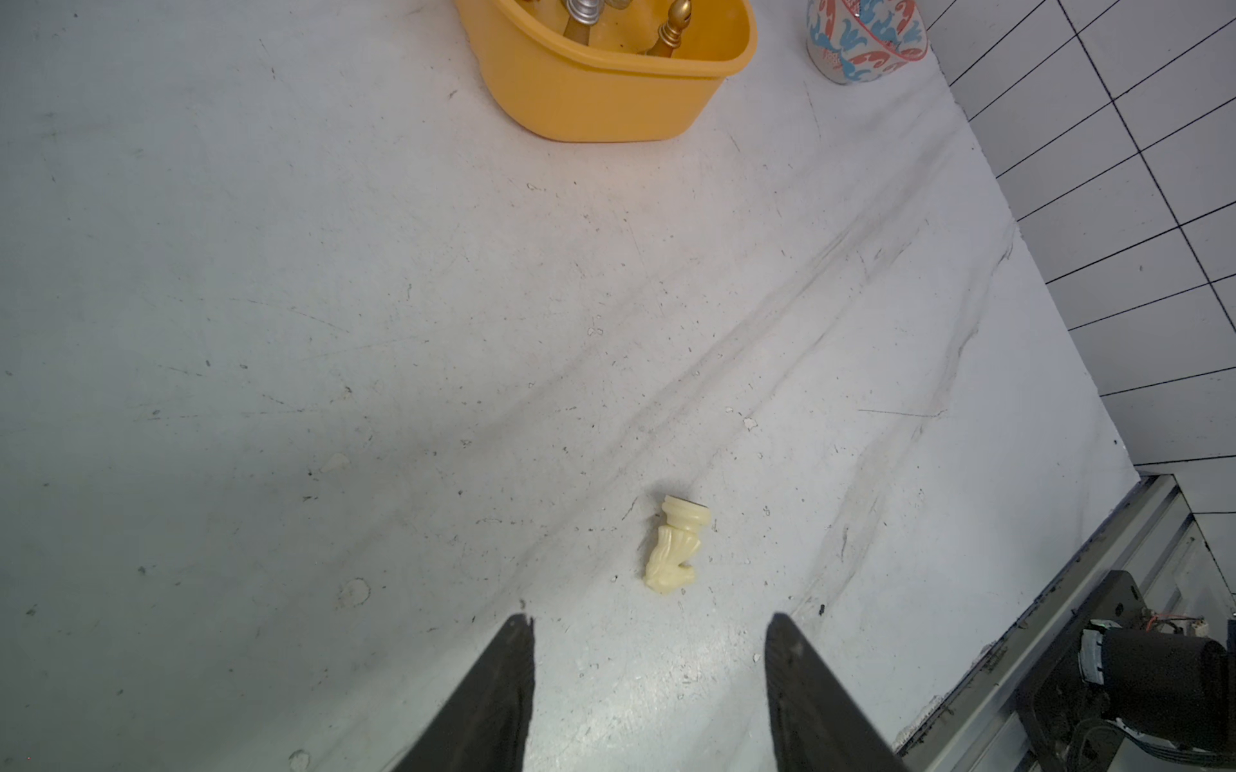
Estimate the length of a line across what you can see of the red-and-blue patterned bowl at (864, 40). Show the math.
Real size ≈ 10.7 cm
Edges: (806, 42), (928, 42)
Size in pixels = 928 − 806 = 122 px
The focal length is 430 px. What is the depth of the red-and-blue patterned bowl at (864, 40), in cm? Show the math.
Distance = focal length × real size / size in pixels = 430 × 10.7 / 122 = 37.7 cm
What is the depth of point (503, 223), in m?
0.225
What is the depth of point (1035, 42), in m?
0.496
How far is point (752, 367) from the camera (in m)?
0.270
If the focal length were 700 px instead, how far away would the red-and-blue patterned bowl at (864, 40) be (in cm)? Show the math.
Distance = focal length × real size / size in pixels = 700 × 10.7 / 122 = 61.4 cm
